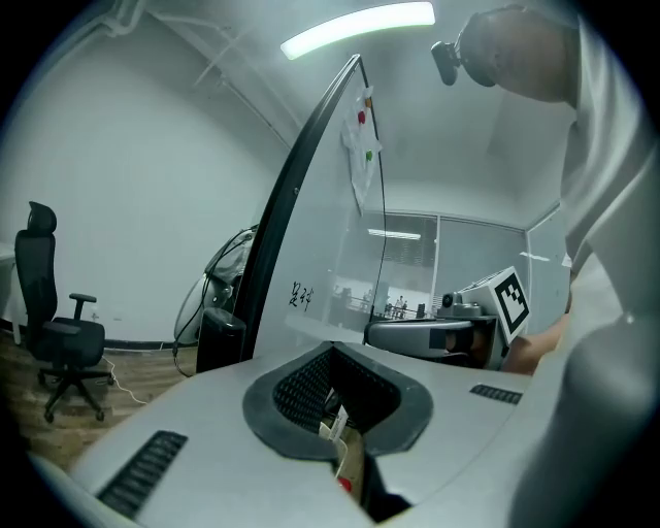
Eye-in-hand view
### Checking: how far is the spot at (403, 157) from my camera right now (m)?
2.04 m

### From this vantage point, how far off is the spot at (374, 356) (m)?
0.08 m

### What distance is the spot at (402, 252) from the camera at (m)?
1.82 m

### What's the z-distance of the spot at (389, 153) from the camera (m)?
2.16 m

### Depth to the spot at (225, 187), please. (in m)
1.61 m

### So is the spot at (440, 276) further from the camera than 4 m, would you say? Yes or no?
No

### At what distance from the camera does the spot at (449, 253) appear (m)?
1.58 m

